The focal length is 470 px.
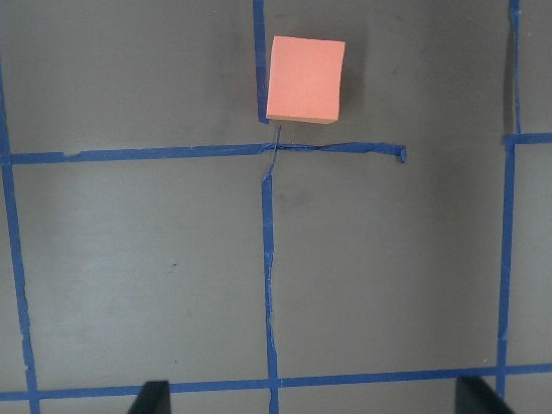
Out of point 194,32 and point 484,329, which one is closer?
point 194,32

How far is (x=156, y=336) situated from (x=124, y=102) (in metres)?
0.23

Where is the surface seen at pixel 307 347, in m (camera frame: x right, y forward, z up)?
(0.032, 0.472, -0.142)

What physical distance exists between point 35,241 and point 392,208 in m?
0.35

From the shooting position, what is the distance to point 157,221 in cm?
45.1

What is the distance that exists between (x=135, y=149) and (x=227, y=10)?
153 mm

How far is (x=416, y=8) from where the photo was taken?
0.44 meters

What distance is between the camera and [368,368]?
477 millimetres

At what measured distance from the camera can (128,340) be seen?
0.46 meters

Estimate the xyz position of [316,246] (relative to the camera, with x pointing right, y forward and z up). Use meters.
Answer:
(0.040, 0.460, -0.039)

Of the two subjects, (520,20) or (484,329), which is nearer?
(520,20)

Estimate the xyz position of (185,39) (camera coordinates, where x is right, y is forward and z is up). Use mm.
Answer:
(-83, 433, 153)

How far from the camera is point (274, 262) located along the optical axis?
46.0 cm

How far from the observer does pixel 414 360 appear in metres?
0.48

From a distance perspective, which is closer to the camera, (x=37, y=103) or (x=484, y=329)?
(x=37, y=103)

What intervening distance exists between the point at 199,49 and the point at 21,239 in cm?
24.8

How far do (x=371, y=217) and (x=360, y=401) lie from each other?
0.19 metres

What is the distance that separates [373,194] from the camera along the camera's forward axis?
0.46 meters

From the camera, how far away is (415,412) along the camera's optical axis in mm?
484

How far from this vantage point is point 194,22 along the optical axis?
432 mm

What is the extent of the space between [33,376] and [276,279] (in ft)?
0.87
